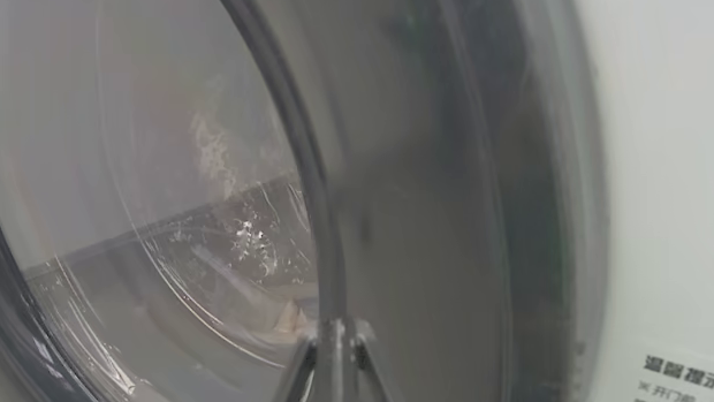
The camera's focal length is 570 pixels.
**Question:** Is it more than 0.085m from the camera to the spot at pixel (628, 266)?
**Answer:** yes

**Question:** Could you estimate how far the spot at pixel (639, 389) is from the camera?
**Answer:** 0.157m

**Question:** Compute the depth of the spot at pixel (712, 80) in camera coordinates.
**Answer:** 0.137m

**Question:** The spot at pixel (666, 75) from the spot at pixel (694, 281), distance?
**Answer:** 0.050m

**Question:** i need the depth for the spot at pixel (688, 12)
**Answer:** 0.137m

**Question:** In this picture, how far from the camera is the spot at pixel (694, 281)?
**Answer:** 0.146m

